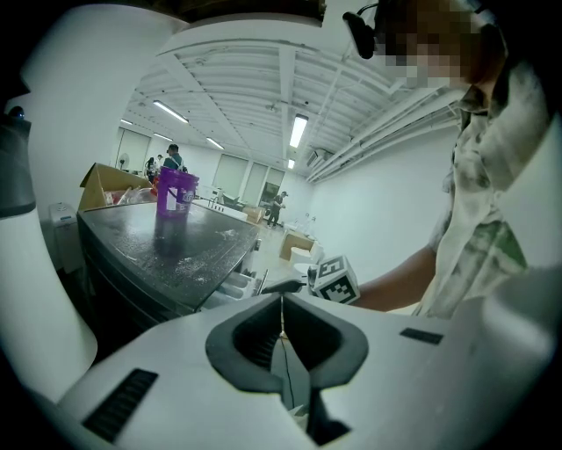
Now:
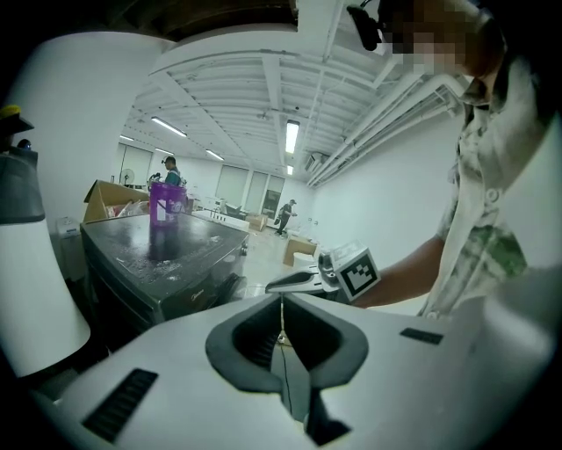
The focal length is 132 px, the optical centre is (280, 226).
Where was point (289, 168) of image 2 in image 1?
[290, 162]
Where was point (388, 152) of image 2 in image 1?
[393, 156]
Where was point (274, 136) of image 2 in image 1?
[279, 129]
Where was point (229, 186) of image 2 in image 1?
[227, 176]
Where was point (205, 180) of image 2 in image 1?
[203, 168]
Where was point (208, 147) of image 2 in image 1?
[209, 135]
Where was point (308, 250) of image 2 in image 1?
[305, 246]
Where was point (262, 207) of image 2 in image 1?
[260, 200]
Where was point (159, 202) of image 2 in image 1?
[170, 190]
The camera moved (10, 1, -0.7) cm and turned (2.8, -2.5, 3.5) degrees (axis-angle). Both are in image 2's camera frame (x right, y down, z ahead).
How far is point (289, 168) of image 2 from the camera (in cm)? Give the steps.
Match in image 1: (290, 162)
Lens distortion: small
With the camera's turn undone = (290, 162) rotated by (-2.8, 2.5, -3.5) degrees = (292, 169)
Parallax in x = 292 − 289 = 3 px, too small to triangulate
Depth ≈ 434.7 cm
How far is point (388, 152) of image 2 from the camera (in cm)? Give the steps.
Match in image 1: (393, 156)
Lens distortion: too large to triangulate
Depth ≈ 136.1 cm
